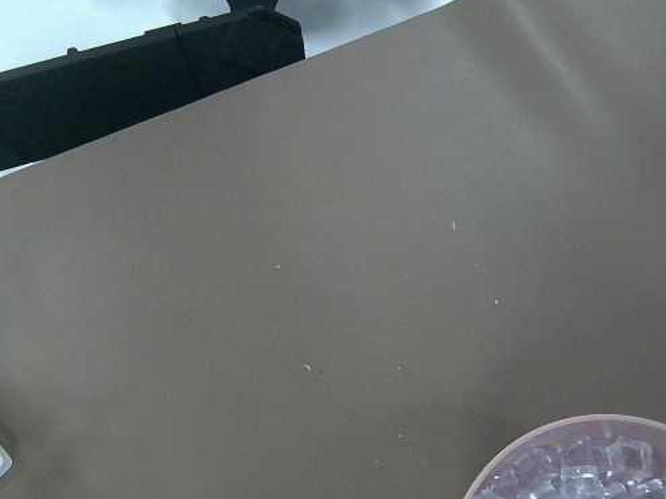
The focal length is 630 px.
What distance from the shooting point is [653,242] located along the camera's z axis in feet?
1.65

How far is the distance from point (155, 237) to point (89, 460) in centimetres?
18.1

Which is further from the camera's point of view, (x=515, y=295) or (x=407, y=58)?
(x=407, y=58)

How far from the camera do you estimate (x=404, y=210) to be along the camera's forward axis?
51.9 cm

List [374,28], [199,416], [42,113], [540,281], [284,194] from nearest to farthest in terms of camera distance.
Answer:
[199,416] < [540,281] < [284,194] < [42,113] < [374,28]

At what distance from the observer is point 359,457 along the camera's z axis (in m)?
0.45

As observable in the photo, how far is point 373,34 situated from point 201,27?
0.513 ft

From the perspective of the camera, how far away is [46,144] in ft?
1.97

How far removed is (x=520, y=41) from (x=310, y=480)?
422mm

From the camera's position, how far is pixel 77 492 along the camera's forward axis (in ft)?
1.46

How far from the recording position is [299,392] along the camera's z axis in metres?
0.47

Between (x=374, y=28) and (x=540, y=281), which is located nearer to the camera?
(x=540, y=281)

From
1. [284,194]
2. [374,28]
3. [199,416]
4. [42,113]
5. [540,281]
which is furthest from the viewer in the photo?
[374,28]

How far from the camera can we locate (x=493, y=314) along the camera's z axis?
0.48 m

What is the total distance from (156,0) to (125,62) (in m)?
0.24

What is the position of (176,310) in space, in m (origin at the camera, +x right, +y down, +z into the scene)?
(-0.124, 0.048, 0.494)

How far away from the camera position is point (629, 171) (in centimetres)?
52.6

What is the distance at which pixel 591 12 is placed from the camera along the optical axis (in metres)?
0.59

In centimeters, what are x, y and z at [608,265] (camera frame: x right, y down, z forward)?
(21.7, 1.3, 49.7)

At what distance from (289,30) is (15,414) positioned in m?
0.39

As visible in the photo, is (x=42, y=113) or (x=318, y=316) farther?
(x=42, y=113)

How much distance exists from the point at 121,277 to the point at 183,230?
0.06m

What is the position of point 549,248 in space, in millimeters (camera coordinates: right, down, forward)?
(173, -1, 503)
